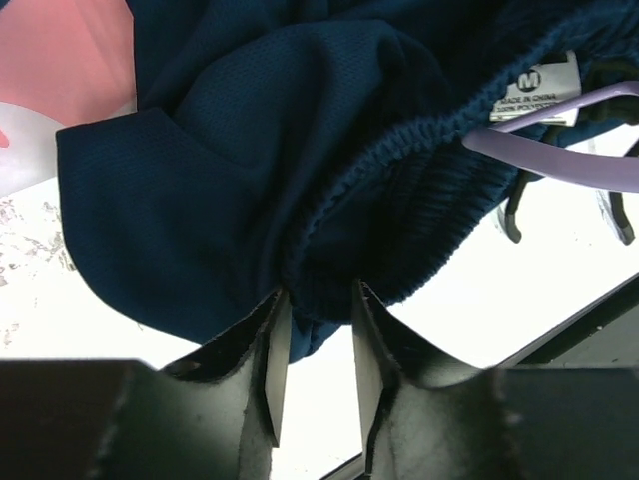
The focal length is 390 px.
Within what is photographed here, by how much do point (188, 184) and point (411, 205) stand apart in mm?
91

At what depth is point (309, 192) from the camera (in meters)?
0.140

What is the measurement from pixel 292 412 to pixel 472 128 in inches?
7.80

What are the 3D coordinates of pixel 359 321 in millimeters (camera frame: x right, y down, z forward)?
(10, 23, 114)

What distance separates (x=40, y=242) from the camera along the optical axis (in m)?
0.171

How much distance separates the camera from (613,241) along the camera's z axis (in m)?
0.253

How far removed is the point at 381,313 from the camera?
109 mm

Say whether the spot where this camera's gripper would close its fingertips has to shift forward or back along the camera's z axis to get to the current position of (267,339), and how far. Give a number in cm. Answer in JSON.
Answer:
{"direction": "back", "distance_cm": 5.7}

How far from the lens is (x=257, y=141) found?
0.455 ft

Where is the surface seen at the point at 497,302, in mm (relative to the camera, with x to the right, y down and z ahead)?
(111, 39, 251)

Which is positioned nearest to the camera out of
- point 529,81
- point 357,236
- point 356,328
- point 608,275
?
point 356,328

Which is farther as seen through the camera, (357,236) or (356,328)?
(357,236)

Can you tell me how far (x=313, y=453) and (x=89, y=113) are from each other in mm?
244

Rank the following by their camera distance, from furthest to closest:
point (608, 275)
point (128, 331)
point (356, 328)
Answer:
point (608, 275) → point (128, 331) → point (356, 328)

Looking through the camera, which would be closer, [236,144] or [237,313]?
[236,144]

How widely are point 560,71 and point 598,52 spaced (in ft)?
0.052

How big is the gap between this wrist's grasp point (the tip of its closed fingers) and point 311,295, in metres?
0.006

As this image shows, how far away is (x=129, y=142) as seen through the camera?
12.8 centimetres

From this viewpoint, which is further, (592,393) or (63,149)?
(63,149)

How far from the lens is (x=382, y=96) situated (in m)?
0.135

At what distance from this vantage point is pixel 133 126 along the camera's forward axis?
0.417ft

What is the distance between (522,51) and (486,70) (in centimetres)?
1.2

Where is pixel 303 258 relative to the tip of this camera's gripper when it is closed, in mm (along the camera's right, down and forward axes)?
(-7, -12, 9)

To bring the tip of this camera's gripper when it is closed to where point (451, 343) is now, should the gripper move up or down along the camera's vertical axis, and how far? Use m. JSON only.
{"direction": "down", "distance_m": 0.048}

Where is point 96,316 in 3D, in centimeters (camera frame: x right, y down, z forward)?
(-11.3, 3.7, 19.1)

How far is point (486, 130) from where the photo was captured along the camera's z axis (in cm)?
14.2

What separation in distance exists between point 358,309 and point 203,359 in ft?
0.177
